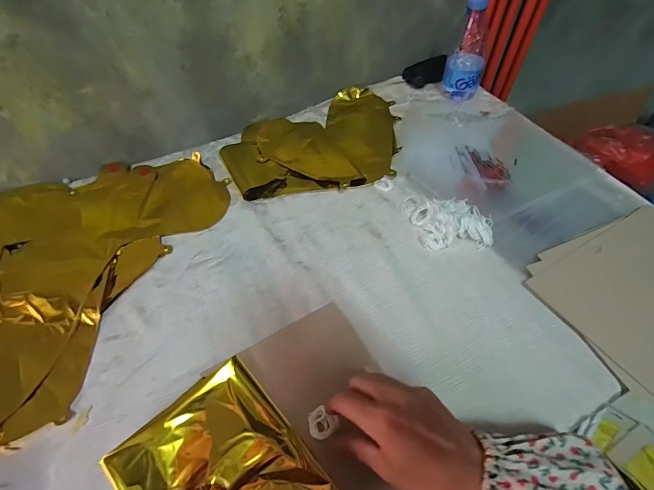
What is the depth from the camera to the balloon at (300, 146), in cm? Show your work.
Edge pixels: (228, 171), (397, 118)
Real size across the view ≈ 30.0 cm
Apparent size = √((397 - 228)² + (171 - 118)²) = 177 px
Focal length ≈ 360 px
Depth = focal length · real size / apparent size = 360 · 30.0 / 177 = 61.0 cm
